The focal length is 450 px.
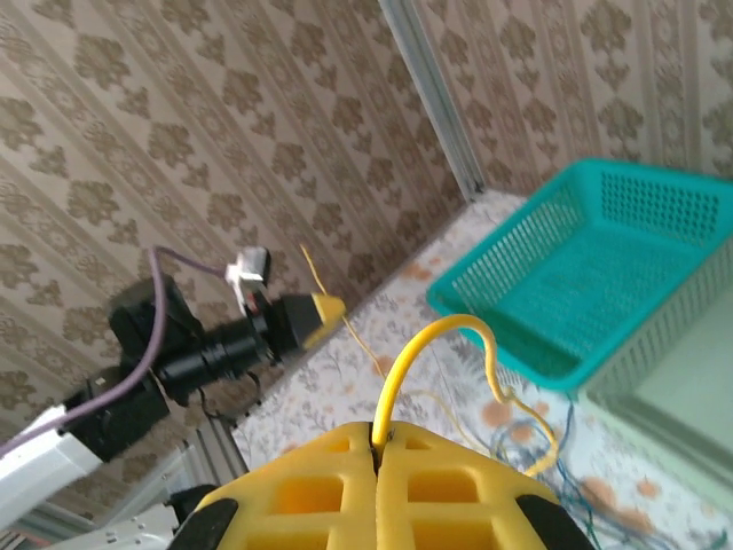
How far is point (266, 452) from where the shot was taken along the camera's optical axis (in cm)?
73.0

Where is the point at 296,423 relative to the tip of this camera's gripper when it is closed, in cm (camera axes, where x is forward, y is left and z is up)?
(65.1, 12.4, -21.2)

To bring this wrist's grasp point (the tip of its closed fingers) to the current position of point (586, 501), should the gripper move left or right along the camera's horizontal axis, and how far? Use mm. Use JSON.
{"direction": "right", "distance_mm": 229}

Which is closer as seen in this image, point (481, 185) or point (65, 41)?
point (65, 41)

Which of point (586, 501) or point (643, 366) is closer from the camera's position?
point (586, 501)

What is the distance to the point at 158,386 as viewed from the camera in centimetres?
43.1

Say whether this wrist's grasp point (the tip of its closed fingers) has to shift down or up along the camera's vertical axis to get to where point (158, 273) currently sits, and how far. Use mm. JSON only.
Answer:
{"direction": "up", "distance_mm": 37}

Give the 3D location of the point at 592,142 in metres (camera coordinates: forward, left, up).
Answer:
(0.703, -0.353, 0.209)

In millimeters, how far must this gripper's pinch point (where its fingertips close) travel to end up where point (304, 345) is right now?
378

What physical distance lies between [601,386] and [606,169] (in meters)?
0.349

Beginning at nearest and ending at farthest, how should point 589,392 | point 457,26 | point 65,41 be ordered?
1. point 589,392
2. point 65,41
3. point 457,26

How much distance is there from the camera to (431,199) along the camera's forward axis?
3.238ft

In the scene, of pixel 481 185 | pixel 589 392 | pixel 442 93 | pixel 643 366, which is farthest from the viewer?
pixel 481 185

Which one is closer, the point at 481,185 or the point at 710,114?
the point at 710,114

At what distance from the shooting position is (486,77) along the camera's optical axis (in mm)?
779

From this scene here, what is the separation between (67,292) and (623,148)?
2.844ft

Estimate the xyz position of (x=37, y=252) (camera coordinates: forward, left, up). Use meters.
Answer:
(0.632, 0.476, 0.031)

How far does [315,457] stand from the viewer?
2.93 inches

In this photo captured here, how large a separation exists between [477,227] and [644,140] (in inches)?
12.72

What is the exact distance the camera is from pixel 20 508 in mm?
395

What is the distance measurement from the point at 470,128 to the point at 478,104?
7.2cm

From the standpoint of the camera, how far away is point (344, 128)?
82.6 centimetres

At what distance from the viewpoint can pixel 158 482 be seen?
797 mm

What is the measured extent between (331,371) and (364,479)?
73.8 cm

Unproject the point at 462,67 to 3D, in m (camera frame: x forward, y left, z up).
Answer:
(0.804, -0.167, 0.375)

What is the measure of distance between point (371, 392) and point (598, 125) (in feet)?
1.771

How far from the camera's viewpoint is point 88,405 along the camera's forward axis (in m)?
0.395
